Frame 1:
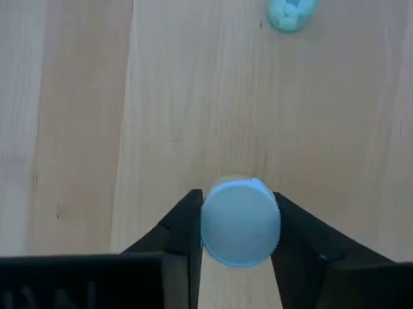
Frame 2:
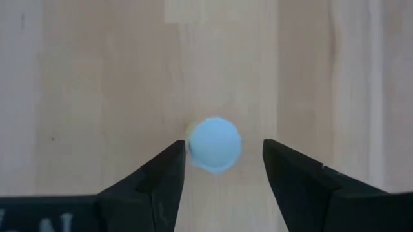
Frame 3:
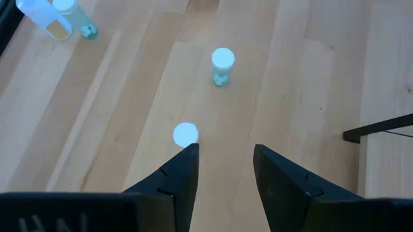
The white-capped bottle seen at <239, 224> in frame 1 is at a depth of 9 cm.
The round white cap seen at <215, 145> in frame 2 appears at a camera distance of 12 cm.
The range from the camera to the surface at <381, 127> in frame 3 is 22 cm.
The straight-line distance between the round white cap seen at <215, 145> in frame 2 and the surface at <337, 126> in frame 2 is 12 cm.
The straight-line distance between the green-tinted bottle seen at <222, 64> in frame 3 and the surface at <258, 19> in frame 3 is 14 cm.
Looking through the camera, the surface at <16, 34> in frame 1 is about 16 cm away.
